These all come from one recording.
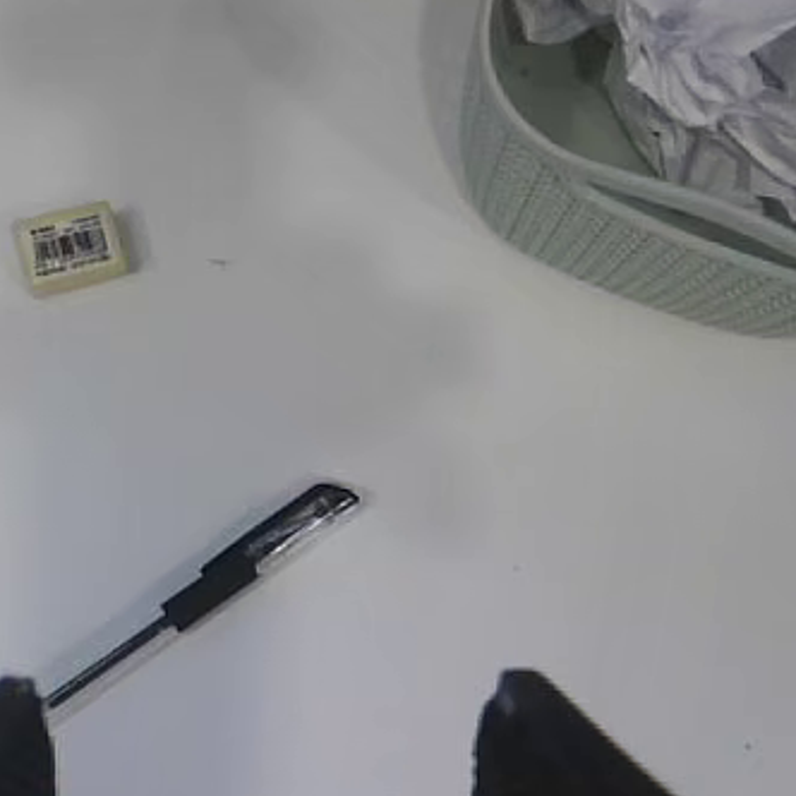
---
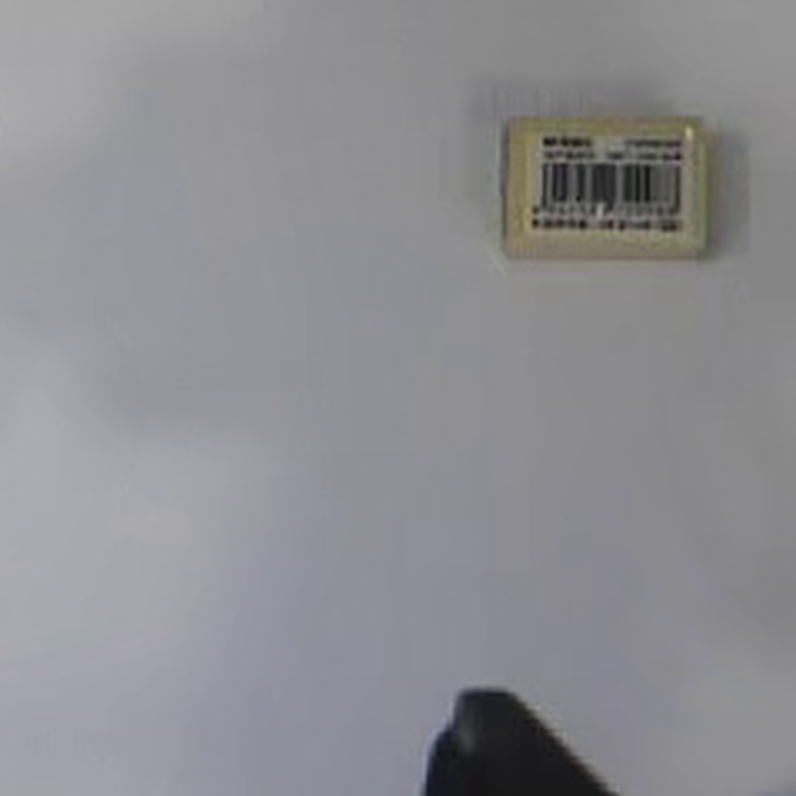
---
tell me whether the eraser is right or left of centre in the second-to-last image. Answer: left
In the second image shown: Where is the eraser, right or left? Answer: right
